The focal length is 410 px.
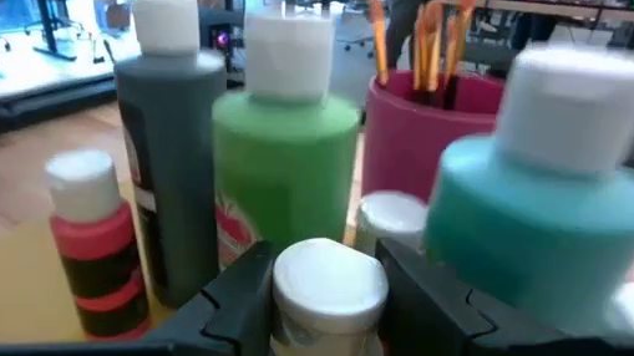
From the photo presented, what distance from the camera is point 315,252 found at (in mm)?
99

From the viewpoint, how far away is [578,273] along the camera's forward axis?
8.9cm

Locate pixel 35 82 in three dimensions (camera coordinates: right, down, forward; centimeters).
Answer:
(-36.5, -12.4, 50.7)

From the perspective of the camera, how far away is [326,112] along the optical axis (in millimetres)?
125

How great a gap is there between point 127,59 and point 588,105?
162 mm

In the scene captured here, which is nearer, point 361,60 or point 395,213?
point 395,213

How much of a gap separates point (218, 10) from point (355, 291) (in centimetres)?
375.5

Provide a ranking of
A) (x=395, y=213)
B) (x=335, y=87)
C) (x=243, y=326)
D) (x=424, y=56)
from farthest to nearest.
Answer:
(x=335, y=87) → (x=424, y=56) → (x=395, y=213) → (x=243, y=326)

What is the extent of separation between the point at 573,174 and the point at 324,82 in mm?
69

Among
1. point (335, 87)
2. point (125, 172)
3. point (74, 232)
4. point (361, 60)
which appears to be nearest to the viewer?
point (74, 232)

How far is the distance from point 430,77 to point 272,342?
0.17 meters

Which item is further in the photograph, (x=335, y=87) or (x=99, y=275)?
(x=335, y=87)

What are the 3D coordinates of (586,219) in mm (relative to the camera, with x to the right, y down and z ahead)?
(55, 9, 86)

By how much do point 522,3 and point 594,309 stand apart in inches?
111.41

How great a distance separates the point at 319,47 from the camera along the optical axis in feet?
0.38

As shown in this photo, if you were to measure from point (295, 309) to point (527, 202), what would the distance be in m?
0.06

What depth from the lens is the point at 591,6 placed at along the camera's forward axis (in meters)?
2.38

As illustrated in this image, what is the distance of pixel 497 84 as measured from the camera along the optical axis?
0.704ft

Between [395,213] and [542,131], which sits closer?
[542,131]

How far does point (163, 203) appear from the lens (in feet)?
0.61

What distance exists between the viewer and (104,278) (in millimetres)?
176

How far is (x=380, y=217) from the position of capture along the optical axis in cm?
14.2

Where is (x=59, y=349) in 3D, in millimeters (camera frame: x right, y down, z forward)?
(-22, 15, 33)
